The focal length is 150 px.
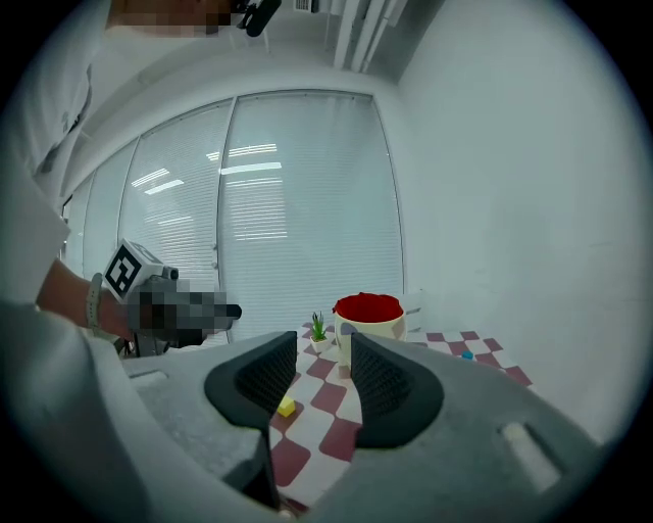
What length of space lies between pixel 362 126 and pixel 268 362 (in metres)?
1.309

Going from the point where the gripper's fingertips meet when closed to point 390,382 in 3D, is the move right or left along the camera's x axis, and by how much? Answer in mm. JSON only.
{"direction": "right", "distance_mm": 37}

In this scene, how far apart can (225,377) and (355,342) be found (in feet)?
0.242

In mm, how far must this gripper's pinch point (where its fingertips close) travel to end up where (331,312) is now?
788

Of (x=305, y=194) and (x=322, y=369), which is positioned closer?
(x=322, y=369)

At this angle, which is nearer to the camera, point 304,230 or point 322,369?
point 322,369

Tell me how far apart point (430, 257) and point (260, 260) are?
1.029m

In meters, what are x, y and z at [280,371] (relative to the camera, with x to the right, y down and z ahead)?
(-0.026, 0.063, 0.075)

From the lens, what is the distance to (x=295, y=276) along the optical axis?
0.837 metres

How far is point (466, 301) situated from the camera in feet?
2.247

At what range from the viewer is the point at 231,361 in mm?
49

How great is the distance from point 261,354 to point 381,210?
3.140ft

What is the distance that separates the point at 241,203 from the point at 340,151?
682 millimetres

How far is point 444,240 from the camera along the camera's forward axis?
2.773 feet

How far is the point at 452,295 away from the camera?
79.9 centimetres

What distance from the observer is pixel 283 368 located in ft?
0.258

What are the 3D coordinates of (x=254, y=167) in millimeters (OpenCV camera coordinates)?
(-424, -558, 799)

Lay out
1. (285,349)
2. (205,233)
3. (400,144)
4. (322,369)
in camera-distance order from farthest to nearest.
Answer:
1. (400,144)
2. (205,233)
3. (322,369)
4. (285,349)

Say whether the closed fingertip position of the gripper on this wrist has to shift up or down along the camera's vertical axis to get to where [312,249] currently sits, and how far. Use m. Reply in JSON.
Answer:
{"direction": "up", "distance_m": 0.109}

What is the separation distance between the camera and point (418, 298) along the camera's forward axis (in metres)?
0.848

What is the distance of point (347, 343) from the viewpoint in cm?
32.6

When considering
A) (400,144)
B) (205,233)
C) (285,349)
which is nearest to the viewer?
(285,349)

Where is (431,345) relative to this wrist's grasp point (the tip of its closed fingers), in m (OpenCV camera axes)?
(0.377, 0.247, 0.329)

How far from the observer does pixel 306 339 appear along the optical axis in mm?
583

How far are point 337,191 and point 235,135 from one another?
803 millimetres

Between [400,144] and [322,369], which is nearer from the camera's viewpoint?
[322,369]

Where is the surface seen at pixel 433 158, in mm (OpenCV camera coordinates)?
(726, -680, 802)
